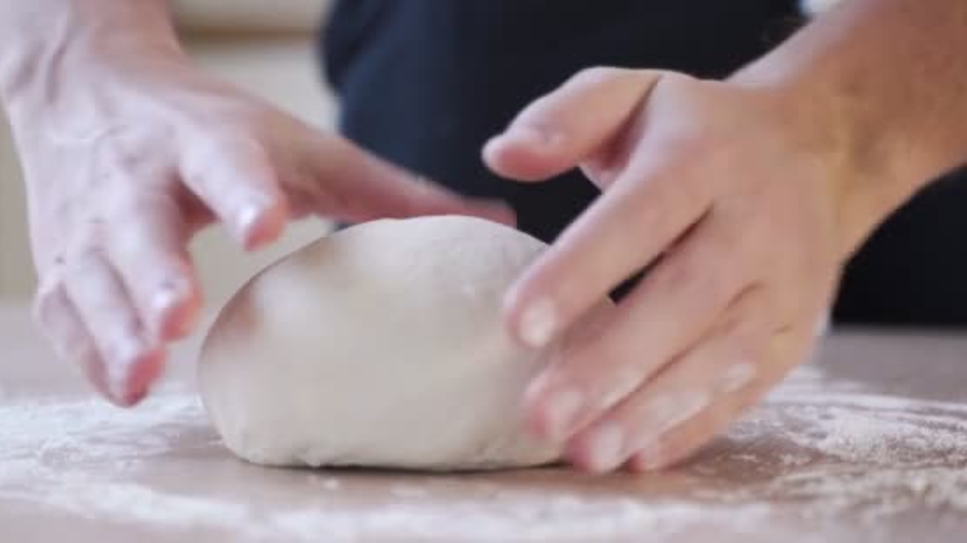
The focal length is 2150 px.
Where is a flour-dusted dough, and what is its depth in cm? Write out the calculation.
Position in the image: (378, 350)
Endpoints: (203, 382), (544, 354)
Span in pixels = √((544 − 203)² + (382 − 354)²) = 342 px
Actual span ≈ 15.0 cm
Depth = focal length × actual span / span in pixels = 2150 × 15.0 / 342 = 94.3 cm
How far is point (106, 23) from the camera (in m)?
1.147
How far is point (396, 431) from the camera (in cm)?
92.8
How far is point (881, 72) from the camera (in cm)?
97.3
